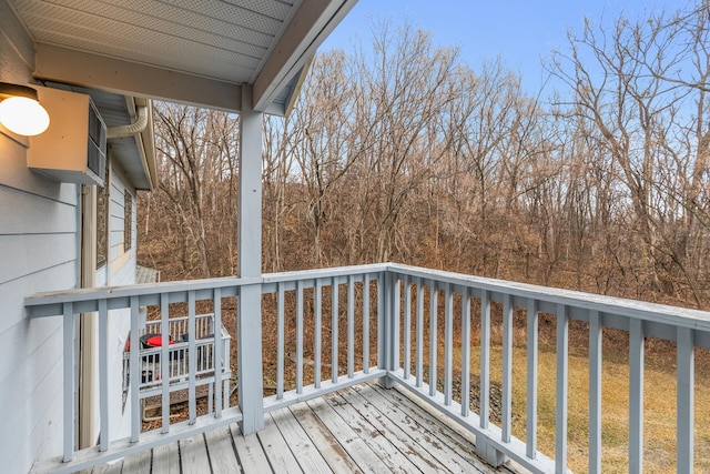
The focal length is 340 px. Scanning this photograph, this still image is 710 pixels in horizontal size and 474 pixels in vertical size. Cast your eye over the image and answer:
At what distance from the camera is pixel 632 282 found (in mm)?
6613

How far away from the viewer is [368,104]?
793 centimetres

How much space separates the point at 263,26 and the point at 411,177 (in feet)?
21.8

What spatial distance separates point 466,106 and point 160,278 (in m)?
9.07

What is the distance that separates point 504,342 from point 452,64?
7.81 m

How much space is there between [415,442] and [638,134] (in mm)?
7182

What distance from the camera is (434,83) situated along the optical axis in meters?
8.01

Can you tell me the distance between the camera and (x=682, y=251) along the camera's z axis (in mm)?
5926

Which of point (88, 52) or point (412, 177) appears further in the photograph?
point (412, 177)

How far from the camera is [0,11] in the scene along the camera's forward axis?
1.32 meters

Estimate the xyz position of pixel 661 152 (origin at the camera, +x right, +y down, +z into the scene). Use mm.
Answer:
(5373, -1477, 6020)

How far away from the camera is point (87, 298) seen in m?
1.75

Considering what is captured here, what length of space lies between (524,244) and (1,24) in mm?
8947

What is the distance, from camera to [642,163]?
20.6 ft

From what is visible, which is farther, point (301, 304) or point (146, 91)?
point (301, 304)

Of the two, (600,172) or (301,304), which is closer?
(301,304)

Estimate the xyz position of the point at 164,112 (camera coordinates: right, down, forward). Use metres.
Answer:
(-4.45, -2.91, 8.04)

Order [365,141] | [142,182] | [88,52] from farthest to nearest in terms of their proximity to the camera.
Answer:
[365,141]
[142,182]
[88,52]

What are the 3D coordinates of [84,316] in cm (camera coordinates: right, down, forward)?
(-205, 61, 260)

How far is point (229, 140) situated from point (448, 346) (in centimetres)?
779

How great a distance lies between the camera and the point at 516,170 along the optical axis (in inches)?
329

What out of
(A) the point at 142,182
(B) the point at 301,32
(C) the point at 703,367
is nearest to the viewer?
(B) the point at 301,32

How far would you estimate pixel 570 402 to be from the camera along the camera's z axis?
16.0ft
